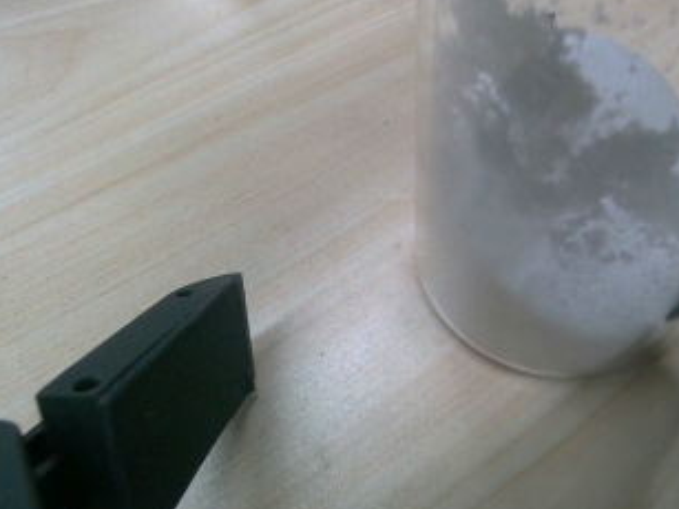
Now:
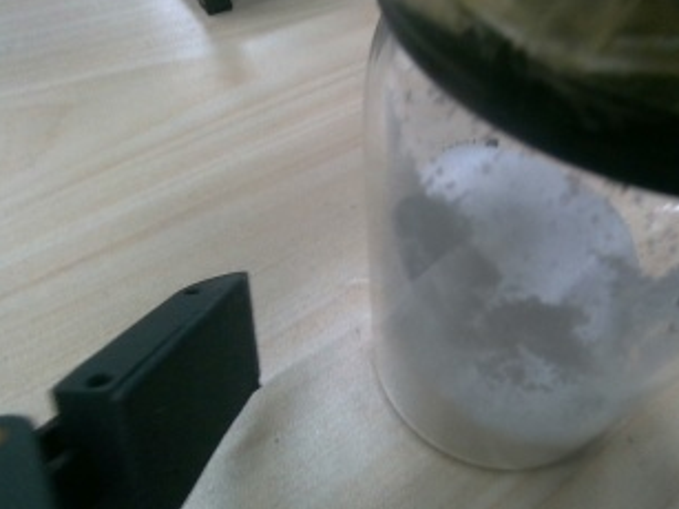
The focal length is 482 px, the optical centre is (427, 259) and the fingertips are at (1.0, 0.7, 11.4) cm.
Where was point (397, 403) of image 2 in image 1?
[445, 314]
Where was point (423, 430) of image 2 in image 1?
[474, 338]
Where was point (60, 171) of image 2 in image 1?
[82, 97]
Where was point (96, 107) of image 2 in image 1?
[112, 31]
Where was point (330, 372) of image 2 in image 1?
[372, 287]
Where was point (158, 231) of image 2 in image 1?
[186, 153]
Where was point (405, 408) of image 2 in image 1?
[455, 316]
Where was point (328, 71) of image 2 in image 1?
out of view
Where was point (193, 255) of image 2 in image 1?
[224, 175]
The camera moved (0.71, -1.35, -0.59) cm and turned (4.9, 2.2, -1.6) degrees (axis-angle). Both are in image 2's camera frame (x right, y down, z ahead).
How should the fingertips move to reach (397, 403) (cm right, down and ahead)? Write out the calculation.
Match in image 1: (445, 314)
Lens distortion: small
Corrected for the turn = (445, 314) rotated by (-4.9, -2.2, 1.6) degrees = (424, 356)
Disparity in y = 356 - 403 = -47 px
Pixels from centre = 356 - 259 = 97 px
Depth = (focal length * move down - pixels from centre * move ahead) / disparity = (482 * (-1.35) - 97 * (-0.59)) / (-47) = (-650.7 - (-57.23)) / (-47) = -593.47 / (-47) = 12.6 cm
Right of the camera = (x - centre x) * depth / focal length = (397 - 427) * 12.6 / 482 = -0.8 cm
Down from the camera = (y - centre y) * depth / focal length = (403 - 259) * 12.6 / 482 = 3.8 cm
From the fingertips = (right, down, depth) - fingertips = (-0.8, 3.8, 12.6) - (1.0, 0.7, 11.4) = (-1.8, 3.1, 1.2) cm
If I closed now, would that point be between the fingertips? no
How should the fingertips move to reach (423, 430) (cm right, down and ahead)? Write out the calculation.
Match in image 1: (474, 338)
Lens distortion: small
Corrected for the turn = (474, 338) rotated by (-4.9, -2.2, 1.6) degrees = (453, 382)
Disparity in y = 382 - 430 = -48 px
Pixels from centre = 382 - 259 = 123 px
Depth = (focal length * move down - pixels from centre * move ahead) / disparity = (482 * (-1.35) - 123 * (-0.59)) / (-48) = (-650.7 - (-72.57)) / (-48) = -578.13 / (-48) = 12.0 cm
Right of the camera = (x - centre x) * depth / focal length = (423 - 427) * 12.0 / 482 = -0.1 cm
Down from the camera = (y - centre y) * depth / focal length = (430 - 259) * 12.0 / 482 = 4.3 cm
From the fingertips = (right, down, depth) - fingertips = (-0.1, 4.3, 12.0) - (1.0, 0.7, 11.4) = (-1.1, 3.6, 0.6) cm
If I closed now, would that point be between the fingertips? no
